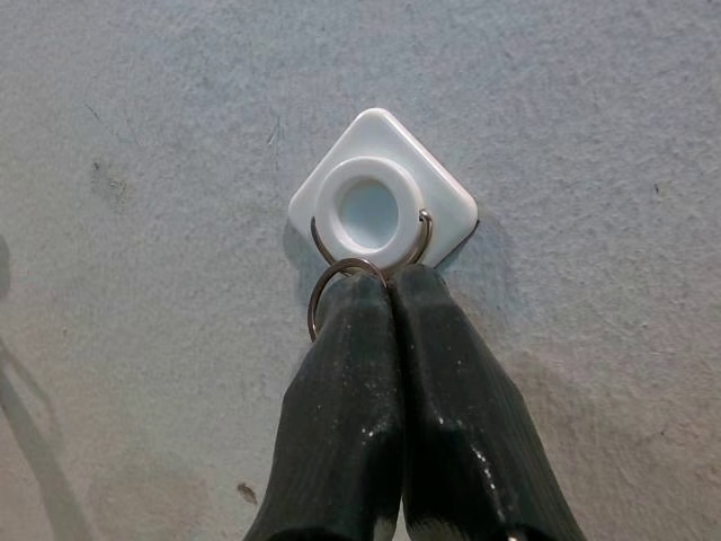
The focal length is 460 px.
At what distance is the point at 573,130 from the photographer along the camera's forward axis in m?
0.102

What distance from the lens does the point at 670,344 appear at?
3.94 inches

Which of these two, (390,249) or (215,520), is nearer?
(390,249)

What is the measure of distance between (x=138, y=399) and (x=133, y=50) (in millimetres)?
140

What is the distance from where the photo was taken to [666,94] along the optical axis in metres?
0.093

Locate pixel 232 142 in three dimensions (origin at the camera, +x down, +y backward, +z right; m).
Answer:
(-0.041, -0.148, -0.041)

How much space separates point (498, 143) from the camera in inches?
4.32

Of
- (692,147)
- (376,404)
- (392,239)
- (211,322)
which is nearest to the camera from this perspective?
(376,404)

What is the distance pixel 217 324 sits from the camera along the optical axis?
0.166m

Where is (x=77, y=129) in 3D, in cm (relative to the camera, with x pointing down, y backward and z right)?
(-5.7, -18.5, -11.4)

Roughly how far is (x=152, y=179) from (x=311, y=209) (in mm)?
74

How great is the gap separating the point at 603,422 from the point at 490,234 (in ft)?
0.172

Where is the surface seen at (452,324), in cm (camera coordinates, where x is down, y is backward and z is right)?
(1.0, -8.2, 1.7)

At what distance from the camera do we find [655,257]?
99mm

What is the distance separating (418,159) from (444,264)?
0.028 m

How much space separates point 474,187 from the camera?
0.375ft

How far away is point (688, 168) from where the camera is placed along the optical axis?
0.306 ft

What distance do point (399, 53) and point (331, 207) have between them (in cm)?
4.4

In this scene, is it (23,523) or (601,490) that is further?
(23,523)

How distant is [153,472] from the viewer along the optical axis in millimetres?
201

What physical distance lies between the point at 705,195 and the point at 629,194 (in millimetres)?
14

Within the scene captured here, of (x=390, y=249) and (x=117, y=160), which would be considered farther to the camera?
(x=117, y=160)

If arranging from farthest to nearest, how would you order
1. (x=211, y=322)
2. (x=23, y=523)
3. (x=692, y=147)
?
(x=23, y=523) → (x=211, y=322) → (x=692, y=147)
